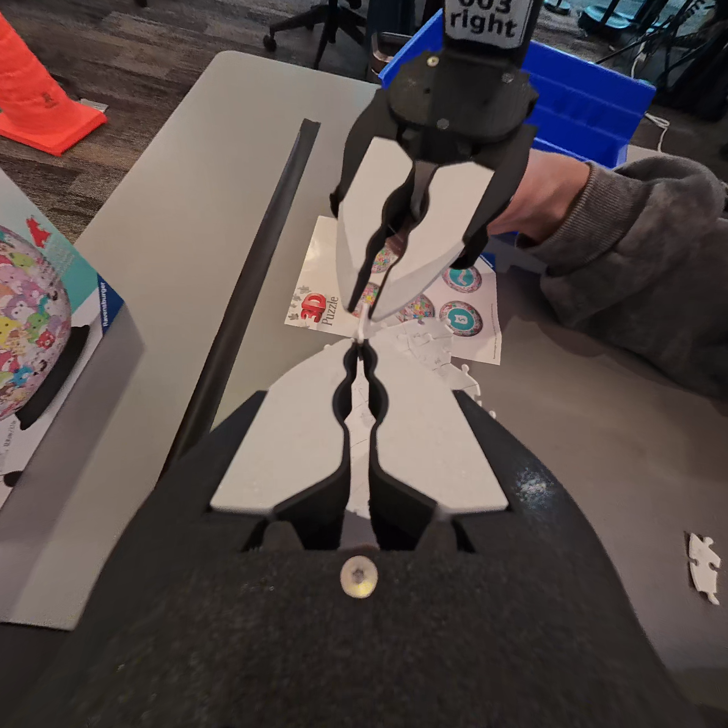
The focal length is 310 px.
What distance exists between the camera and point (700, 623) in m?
0.226

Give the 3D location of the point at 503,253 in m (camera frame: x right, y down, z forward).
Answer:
(0.166, -0.131, 0.363)

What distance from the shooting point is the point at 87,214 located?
1118 mm

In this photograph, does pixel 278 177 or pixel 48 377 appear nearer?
pixel 48 377

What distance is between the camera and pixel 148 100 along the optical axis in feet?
4.661

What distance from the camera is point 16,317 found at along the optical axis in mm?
188

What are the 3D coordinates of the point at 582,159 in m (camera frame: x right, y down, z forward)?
(0.212, -0.199, 0.297)

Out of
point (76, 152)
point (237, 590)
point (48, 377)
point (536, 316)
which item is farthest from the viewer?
point (76, 152)

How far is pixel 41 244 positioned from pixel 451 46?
26.9 cm

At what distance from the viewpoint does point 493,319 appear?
0.319m

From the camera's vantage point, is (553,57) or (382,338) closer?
(382,338)

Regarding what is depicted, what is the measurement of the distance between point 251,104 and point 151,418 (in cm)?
43.7

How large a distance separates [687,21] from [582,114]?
143.41 inches

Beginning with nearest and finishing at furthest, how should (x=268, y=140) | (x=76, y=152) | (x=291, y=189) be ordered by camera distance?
(x=291, y=189)
(x=268, y=140)
(x=76, y=152)

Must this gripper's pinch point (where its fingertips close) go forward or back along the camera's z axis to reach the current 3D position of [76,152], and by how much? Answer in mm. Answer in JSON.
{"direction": "forward", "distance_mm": 1090}

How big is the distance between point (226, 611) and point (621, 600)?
6.2 cm

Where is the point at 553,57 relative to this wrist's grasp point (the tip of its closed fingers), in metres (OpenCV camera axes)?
(0.238, -0.372, 0.237)

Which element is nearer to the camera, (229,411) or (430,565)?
(430,565)

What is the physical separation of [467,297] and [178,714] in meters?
0.340

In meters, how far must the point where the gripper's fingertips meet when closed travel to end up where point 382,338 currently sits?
0.094

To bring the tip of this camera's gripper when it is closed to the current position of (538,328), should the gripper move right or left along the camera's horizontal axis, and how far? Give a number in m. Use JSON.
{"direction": "right", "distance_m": 0.186}

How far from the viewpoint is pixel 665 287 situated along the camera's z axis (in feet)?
0.904

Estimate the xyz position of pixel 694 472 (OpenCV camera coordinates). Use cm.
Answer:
(29.9, 9.8, 27.6)

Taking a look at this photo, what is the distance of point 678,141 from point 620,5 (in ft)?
6.010

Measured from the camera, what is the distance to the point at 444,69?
0.529 ft

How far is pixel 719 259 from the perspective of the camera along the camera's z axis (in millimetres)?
253

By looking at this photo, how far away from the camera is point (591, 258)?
10.61 inches
